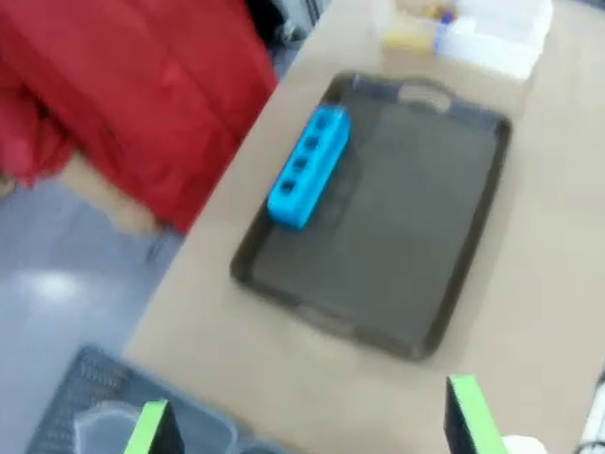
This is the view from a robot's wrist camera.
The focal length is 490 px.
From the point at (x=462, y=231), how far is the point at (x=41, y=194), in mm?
Around 1984 mm, point to point.
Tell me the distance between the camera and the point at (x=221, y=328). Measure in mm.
I'd estimate 632 mm.
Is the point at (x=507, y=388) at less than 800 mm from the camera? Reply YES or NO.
YES
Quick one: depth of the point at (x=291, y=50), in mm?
The camera is 2061 mm from the point at (x=291, y=50).
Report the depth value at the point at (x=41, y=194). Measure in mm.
The camera is 2021 mm from the point at (x=41, y=194).
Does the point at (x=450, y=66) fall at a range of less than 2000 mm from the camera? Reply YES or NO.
YES
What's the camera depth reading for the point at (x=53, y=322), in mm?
Depth: 1712 mm.
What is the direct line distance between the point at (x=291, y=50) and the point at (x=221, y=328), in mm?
Close to 1696 mm.
